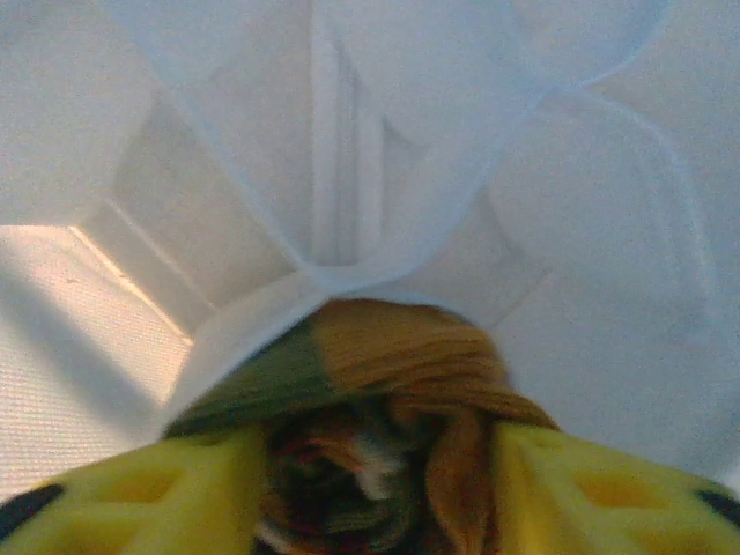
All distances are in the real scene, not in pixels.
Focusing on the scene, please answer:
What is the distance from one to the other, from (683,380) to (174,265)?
0.787 feet

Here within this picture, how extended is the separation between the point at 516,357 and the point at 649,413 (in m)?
0.080

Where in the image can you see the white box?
(348, 139)

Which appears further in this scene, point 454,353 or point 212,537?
point 454,353

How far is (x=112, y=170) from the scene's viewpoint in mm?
150

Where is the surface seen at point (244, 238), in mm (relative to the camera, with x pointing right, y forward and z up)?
(-46, 164, 14)

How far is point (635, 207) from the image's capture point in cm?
19.8

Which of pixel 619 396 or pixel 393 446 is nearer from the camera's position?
pixel 393 446

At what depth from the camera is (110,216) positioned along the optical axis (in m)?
0.153

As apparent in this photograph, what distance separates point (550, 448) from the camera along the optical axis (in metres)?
0.076

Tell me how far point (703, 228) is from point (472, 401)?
7.27 inches

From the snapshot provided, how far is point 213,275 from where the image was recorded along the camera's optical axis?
0.538 ft

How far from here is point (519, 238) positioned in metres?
0.188

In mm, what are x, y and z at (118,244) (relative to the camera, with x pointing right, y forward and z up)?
(-87, 155, 11)

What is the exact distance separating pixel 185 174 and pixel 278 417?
0.103 metres

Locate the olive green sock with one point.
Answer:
[393,360]

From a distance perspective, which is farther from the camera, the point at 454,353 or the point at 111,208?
the point at 111,208

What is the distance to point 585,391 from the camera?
0.210 meters

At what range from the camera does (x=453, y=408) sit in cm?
9.1
